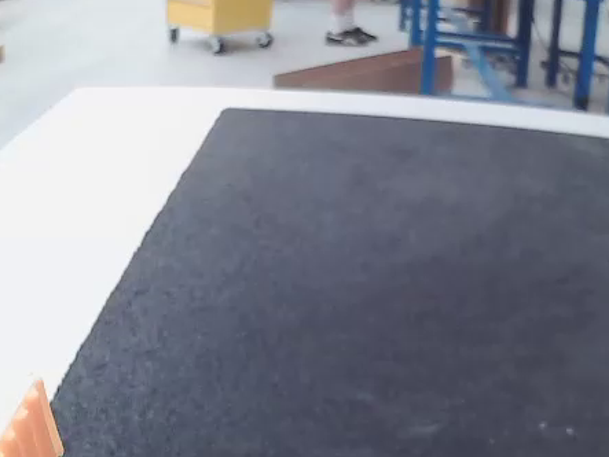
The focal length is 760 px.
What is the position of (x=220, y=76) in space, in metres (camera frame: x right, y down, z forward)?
(-0.486, -0.878, 4.255)

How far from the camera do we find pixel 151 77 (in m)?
4.24

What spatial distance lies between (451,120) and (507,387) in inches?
22.53

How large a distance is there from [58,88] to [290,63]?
1440 millimetres

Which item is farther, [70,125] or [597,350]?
[70,125]

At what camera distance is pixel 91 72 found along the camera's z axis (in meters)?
4.43

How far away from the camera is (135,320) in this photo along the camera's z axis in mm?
504

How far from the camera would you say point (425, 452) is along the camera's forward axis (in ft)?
1.28

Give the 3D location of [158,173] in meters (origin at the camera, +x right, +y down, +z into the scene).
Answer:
(-0.151, -0.058, 0.770)

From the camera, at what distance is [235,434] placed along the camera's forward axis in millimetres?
401

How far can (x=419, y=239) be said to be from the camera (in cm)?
63.1

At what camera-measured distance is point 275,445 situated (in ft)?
1.29

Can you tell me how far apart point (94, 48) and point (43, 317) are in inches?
194.60

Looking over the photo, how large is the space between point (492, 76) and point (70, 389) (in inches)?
139.15

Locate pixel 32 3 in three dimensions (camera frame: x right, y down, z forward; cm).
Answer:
(-308.1, -256.4, 760.3)

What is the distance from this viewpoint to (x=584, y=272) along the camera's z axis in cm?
58.5

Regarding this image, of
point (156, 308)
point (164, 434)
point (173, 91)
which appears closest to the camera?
point (164, 434)

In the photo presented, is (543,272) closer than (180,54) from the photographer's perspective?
Yes

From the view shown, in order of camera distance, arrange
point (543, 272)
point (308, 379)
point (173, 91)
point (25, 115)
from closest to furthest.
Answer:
point (308, 379), point (543, 272), point (173, 91), point (25, 115)

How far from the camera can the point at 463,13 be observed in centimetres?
588.2

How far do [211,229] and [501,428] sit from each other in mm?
320

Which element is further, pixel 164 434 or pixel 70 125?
pixel 70 125

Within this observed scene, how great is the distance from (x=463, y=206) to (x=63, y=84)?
388.7 centimetres
